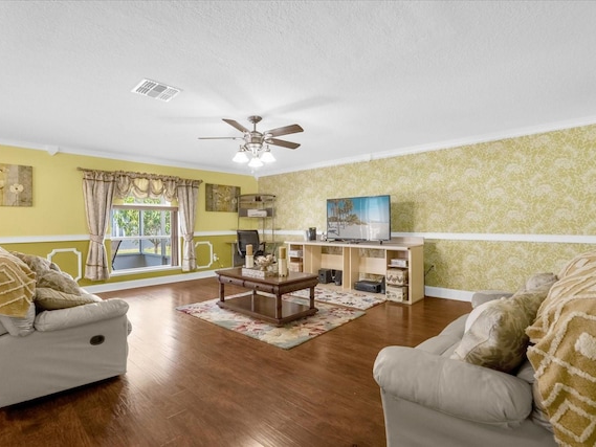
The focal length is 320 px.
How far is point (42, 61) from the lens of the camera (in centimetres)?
237

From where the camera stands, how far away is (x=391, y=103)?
3204 millimetres

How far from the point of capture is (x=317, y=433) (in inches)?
69.7

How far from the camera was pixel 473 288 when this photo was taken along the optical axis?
4496 mm

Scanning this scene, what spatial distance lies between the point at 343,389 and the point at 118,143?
4.64m

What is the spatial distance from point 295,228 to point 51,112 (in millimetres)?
4451

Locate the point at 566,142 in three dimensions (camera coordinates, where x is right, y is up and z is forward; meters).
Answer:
(3.24, 0.97, 3.79)

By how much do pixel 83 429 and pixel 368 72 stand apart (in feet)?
10.1

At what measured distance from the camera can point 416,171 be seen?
5.04m

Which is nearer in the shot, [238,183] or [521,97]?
[521,97]

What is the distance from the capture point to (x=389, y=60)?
2.36 meters

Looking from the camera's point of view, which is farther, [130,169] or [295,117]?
[130,169]

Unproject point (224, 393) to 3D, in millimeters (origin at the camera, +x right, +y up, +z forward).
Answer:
(-504, -1173, 2204)

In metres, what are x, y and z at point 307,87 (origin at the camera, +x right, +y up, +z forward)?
(0.09, 1.21, 2.82)

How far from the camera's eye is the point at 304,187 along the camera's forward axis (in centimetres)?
664

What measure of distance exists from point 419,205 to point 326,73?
10.2 feet

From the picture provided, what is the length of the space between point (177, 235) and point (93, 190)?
167 centimetres

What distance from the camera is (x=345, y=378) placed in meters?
2.38

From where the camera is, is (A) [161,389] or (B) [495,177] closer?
(A) [161,389]

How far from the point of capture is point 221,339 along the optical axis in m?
3.18

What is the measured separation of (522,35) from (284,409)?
2.86m

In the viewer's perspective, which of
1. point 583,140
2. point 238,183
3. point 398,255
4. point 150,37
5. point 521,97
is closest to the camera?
point 150,37

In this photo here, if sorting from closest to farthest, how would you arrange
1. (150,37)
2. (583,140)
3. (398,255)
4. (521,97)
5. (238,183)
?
(150,37)
(521,97)
(583,140)
(398,255)
(238,183)
